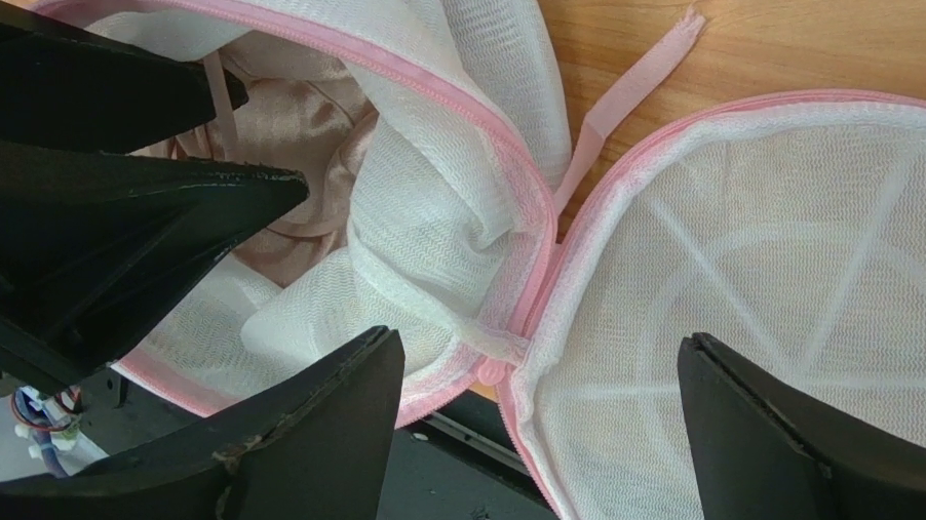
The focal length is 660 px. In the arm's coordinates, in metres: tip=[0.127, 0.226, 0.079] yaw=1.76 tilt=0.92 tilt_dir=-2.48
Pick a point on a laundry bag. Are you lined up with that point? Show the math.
Laundry bag: pixel (842, 227)
Going straight down, the gripper lands at: (641, 312)
Gap right in the picture ≈ 0.054 m
Gap up in the picture ≈ 0.026 m
Picture right, in the arm's axes = (cos(yaw), sin(yaw)) = (cos(1.76), sin(1.76)) = (-0.188, 0.982)
Picture up, in the arm's axes = (-sin(yaw), cos(yaw)) = (-0.982, -0.188)
Move = gap right · picture right + gap up · picture up = 0.054 · (-0.188, 0.982) + 0.026 · (-0.982, -0.188) = (-0.036, 0.048) m
Goal = tip + move = (0.127, 0.226) + (-0.036, 0.048) = (0.091, 0.274) m
Length of the move = √((-0.036)² + 0.048²) = 0.060 m
Lined up (within 0.02 m)? 0.060 ≥ 0.02, so no
